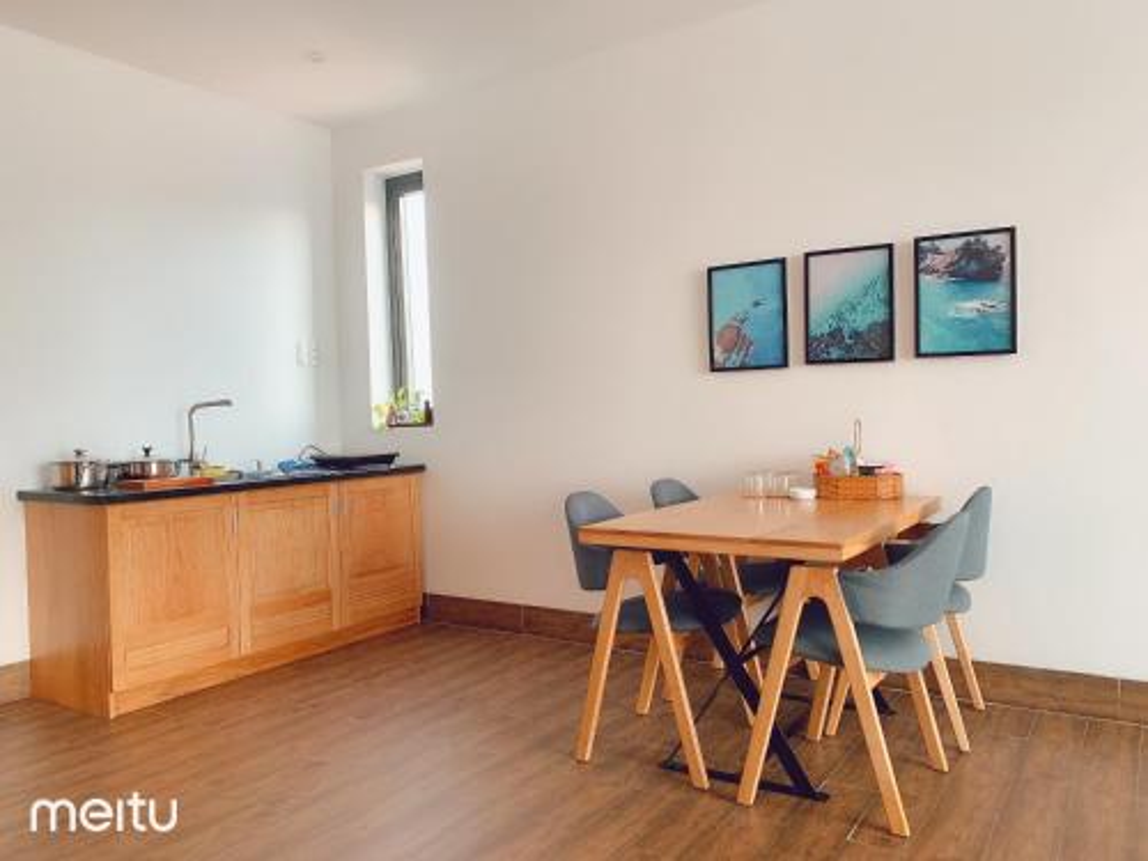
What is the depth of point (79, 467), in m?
3.678
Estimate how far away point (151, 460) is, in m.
3.809
